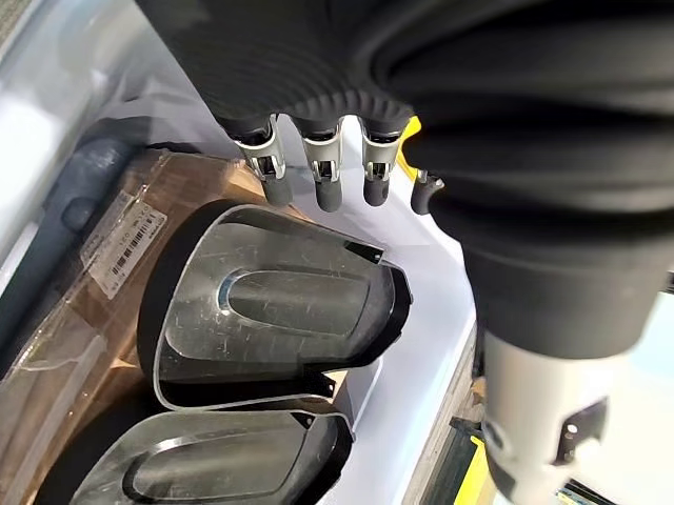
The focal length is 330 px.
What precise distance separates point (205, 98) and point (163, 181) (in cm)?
23.0

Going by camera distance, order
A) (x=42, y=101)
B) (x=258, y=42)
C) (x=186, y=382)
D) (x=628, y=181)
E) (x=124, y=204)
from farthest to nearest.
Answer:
1. (x=124, y=204)
2. (x=186, y=382)
3. (x=42, y=101)
4. (x=258, y=42)
5. (x=628, y=181)

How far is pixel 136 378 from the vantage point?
8.75 inches

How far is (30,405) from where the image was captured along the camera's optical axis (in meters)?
0.228

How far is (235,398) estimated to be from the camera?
0.246 meters

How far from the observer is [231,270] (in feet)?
0.821

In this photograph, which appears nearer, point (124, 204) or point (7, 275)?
point (7, 275)

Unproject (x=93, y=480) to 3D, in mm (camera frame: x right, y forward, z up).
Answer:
(-161, 210, -135)

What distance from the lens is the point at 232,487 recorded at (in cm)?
29.9

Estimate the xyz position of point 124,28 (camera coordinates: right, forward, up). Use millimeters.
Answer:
(-82, 123, 91)

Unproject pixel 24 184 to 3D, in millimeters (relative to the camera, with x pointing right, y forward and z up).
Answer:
(-110, 113, 30)

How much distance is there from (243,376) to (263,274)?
0.087 meters

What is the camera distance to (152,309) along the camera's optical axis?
198mm

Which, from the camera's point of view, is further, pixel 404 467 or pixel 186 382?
pixel 404 467

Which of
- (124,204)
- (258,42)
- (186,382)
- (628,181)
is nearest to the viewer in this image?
(628,181)

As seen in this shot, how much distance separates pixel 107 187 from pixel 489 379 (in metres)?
0.407

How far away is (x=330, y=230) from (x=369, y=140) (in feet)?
0.543

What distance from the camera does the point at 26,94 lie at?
0.353 ft

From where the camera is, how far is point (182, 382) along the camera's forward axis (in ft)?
0.769

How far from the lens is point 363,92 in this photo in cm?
7.5

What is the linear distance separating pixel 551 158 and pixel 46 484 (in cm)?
28.0

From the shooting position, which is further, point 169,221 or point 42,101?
point 169,221

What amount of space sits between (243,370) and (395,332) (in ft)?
0.672
